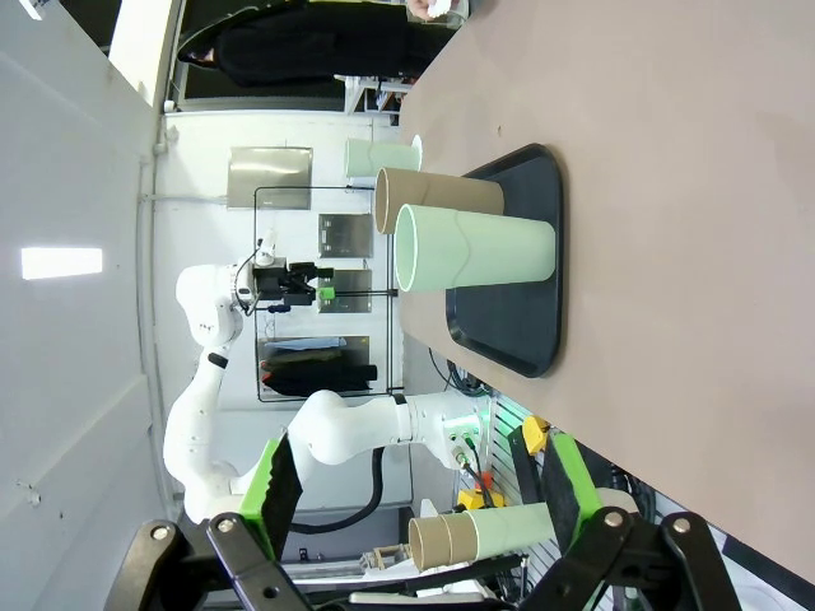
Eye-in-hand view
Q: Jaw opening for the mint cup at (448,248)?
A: ~0.072 m
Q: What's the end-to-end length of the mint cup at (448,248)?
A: ~0.171 m
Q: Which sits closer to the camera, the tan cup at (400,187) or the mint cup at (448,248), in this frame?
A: the mint cup
